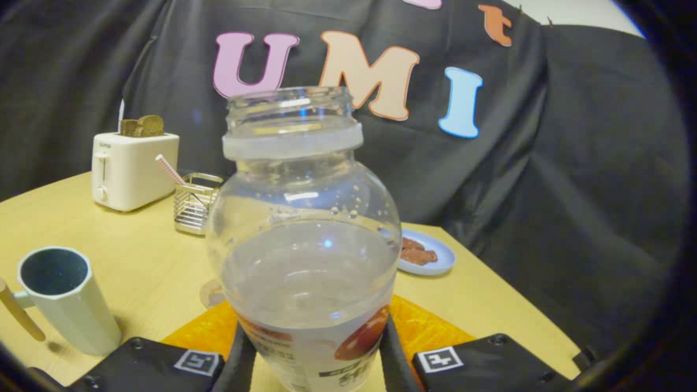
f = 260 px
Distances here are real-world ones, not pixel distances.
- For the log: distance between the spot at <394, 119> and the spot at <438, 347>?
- about 79.6 cm
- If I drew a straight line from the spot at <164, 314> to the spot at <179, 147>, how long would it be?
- about 76.8 cm
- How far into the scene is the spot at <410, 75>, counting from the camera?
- about 76.0 cm
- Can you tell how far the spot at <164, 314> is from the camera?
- about 19.1 cm
